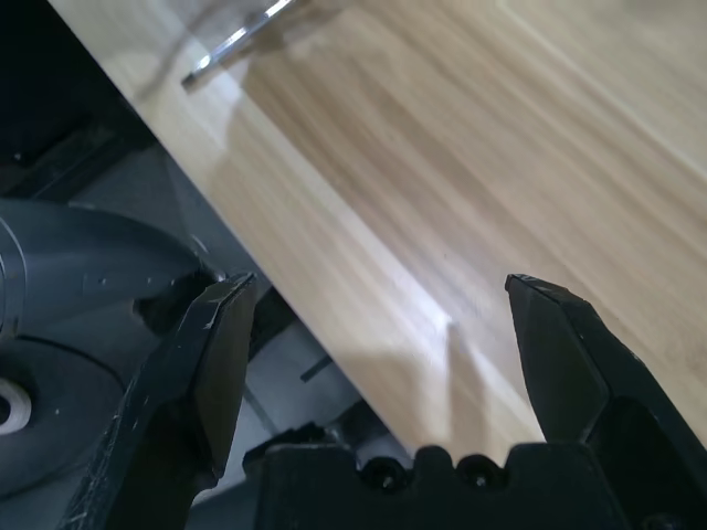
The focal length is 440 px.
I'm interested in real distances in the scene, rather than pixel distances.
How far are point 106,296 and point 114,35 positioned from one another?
227mm

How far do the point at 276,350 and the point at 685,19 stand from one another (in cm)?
70.1

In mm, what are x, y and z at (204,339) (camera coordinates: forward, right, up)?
(94, -31, -16)

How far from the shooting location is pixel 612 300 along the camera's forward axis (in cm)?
19.4

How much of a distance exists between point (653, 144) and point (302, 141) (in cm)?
17.3

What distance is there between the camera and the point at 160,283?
1.439ft

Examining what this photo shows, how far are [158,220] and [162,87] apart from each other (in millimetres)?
694

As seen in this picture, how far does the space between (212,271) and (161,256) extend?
0.081 m

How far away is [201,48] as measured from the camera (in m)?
0.253

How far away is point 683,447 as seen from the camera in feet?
0.221

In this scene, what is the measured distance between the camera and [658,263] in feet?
0.642

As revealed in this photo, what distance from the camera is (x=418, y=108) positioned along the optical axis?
0.748ft

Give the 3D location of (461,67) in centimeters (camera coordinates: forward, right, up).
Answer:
(23.2, 6.0, 10.5)

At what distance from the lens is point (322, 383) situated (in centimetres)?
76.7

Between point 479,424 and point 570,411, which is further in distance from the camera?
point 479,424

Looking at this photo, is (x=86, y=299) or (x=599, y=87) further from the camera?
(x=86, y=299)

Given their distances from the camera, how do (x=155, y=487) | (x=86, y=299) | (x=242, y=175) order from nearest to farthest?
(x=155, y=487) → (x=242, y=175) → (x=86, y=299)

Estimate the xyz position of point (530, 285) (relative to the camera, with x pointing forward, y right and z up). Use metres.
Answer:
(0.118, 0.049, -0.006)

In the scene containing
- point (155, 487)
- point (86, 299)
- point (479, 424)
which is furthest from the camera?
point (86, 299)

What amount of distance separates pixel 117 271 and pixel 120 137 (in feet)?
1.973

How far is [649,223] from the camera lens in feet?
0.657

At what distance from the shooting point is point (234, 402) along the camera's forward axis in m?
0.105

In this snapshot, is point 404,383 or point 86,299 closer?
point 404,383
